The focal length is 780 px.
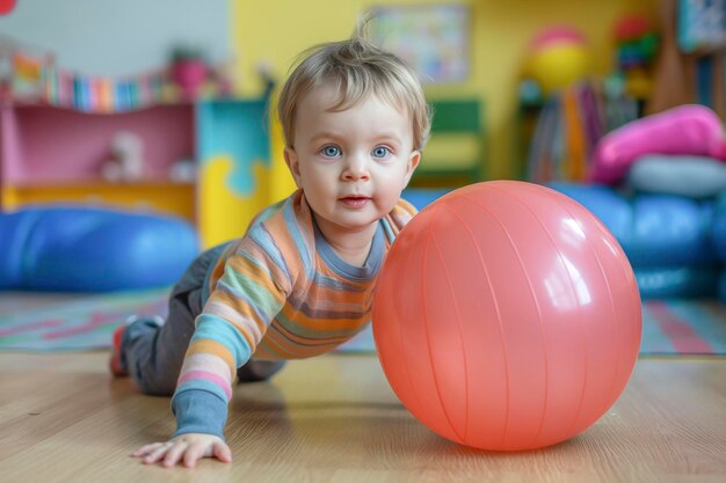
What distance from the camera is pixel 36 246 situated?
354 cm

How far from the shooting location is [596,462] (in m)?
1.03

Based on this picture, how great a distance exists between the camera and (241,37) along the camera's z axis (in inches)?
208

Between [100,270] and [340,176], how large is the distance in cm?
251

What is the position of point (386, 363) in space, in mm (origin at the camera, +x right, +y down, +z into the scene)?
(33, 170, 1091)

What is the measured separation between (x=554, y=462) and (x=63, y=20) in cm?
500

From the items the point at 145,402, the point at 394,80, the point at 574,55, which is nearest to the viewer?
the point at 394,80

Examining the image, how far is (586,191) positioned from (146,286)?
1910mm

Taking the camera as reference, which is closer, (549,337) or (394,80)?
(549,337)

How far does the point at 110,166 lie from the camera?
5117 millimetres

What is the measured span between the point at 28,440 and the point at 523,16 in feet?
14.8

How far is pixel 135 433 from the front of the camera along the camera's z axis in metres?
1.21

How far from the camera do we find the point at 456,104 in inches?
192

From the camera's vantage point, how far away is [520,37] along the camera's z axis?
5.07 m

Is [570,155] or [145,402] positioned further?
[570,155]

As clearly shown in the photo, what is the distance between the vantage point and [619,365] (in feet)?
3.32

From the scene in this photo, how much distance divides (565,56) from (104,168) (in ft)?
10.00

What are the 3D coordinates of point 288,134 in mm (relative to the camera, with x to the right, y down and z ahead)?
(-116, -166, 1219)

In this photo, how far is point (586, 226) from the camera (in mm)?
1039

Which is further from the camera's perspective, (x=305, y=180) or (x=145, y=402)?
(x=145, y=402)

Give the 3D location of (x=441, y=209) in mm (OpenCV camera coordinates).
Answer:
(108, -45, 1082)

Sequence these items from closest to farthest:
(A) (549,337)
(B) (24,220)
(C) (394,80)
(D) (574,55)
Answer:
(A) (549,337) < (C) (394,80) < (B) (24,220) < (D) (574,55)

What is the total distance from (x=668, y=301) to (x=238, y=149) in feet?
9.67
